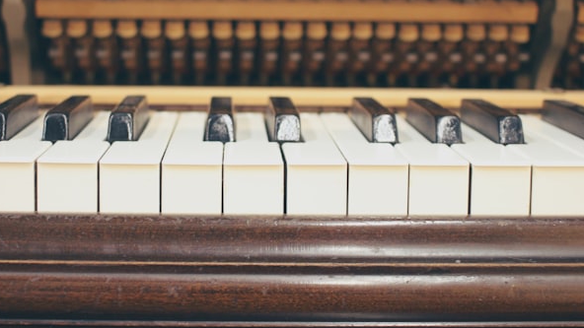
Input: Estimate the camera's range to the spot at (x=555, y=186). A rough figure will do.
Output: It's 321mm away.
Input: Determine the distance from the wooden support bracket near (x=552, y=27) to the spot at (x=291, y=271). A rough figure will do.
Output: I get 236mm.
Input: Can you tell how far the wooden trim strip near (x=283, y=9) is from the camera? A rough figure will do.
Output: 446mm.
Input: In this image, is the wooden support bracket near (x=552, y=27) over 800mm away from the camera?
Output: no
Input: Which object has the greater depth, the spot at (x=343, y=6) or the spot at (x=160, y=189)?
Output: The spot at (x=343, y=6) is farther.
